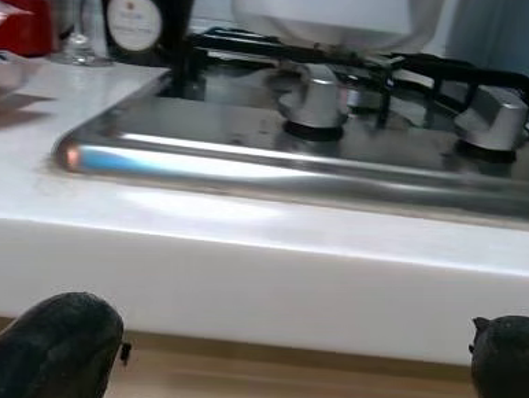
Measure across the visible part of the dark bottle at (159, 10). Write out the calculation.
Physical size ≈ 8.6 cm
Edges: (104, 10), (191, 10)
Size in the image = 191 − 104 = 87 px
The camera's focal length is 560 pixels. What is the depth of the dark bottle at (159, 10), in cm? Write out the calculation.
Distance = focal length × physical size / size in the image = 560 × 8.6 / 87 = 55.4 cm
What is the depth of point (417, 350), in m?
0.18
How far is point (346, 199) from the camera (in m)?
0.21
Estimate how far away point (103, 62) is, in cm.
53.5
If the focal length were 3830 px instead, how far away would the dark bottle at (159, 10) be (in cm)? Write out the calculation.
Distance = focal length × physical size / size in the image = 3830 × 8.6 / 87 = 378.6 cm
